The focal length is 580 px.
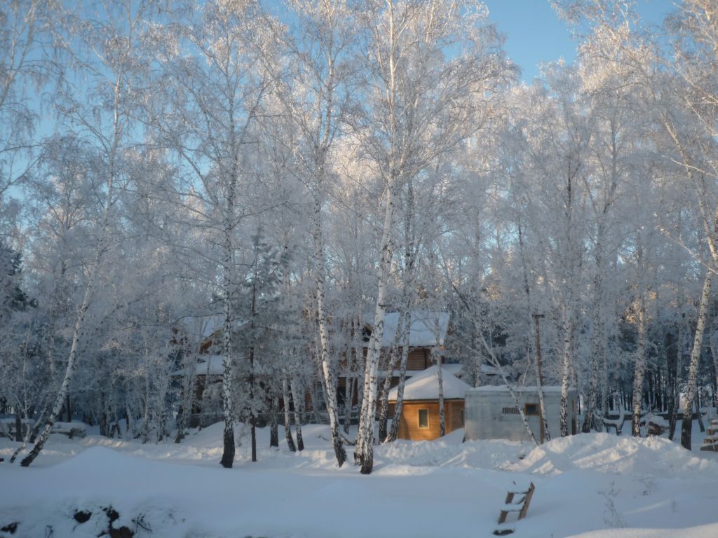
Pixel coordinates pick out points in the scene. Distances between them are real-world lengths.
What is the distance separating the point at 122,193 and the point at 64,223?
4.11 metres

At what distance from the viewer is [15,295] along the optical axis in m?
21.1

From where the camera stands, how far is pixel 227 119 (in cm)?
1686

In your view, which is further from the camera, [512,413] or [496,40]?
[512,413]

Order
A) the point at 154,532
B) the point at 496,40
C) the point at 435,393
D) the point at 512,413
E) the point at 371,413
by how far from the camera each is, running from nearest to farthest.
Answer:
1. the point at 154,532
2. the point at 371,413
3. the point at 496,40
4. the point at 512,413
5. the point at 435,393

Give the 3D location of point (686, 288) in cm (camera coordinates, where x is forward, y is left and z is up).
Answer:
(2298, -1308, -77)

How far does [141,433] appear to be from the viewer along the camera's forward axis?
96.6ft

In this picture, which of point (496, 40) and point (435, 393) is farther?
point (435, 393)

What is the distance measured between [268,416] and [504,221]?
18.5 metres

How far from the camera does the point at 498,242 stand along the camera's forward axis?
25141 mm

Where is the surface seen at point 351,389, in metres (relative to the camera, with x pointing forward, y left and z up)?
(29.28, 0.37, -6.15)

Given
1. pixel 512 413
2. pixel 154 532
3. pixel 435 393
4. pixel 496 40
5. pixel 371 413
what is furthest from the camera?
pixel 435 393

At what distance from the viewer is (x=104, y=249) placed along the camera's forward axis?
16578 millimetres

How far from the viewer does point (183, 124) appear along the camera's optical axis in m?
16.0

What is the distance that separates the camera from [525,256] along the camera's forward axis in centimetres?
1961

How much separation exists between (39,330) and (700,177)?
97.4 ft

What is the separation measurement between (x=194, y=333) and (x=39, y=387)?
8.92 m

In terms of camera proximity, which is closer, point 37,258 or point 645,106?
point 645,106

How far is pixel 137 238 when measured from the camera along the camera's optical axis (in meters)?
17.4

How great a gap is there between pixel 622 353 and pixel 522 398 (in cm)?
1470

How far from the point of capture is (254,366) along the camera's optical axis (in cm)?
1947

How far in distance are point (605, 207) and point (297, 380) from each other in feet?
46.9

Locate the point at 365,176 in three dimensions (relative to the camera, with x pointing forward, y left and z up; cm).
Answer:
(2764, -32, 442)
